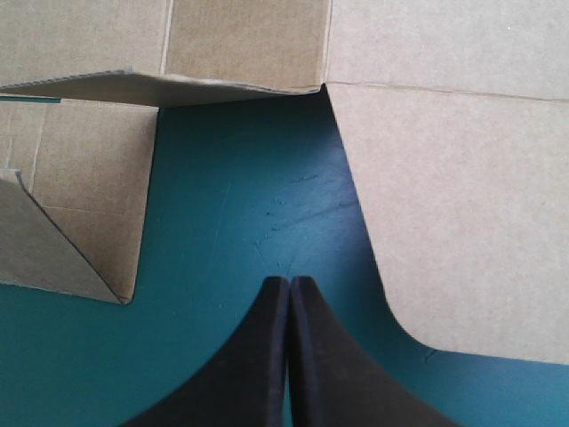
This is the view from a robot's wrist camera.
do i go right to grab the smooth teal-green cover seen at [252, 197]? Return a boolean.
false
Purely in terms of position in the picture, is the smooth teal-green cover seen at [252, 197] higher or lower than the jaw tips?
higher
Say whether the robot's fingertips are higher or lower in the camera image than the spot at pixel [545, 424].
higher
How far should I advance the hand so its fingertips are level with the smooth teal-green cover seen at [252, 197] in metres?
0.115 m
